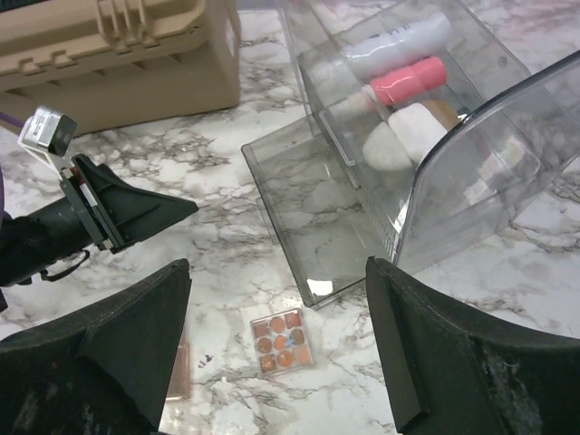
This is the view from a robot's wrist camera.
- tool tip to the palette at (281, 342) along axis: 8.5 cm
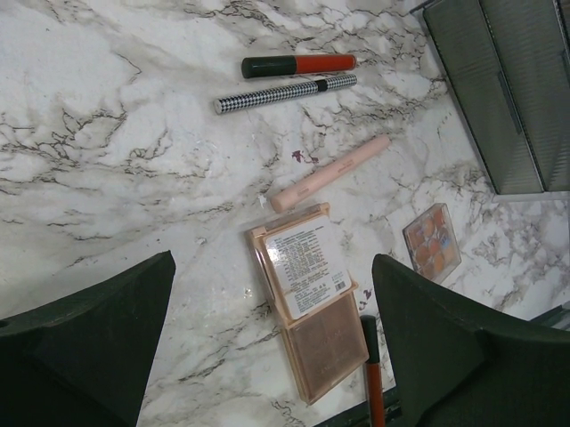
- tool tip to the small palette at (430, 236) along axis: 12.7 cm
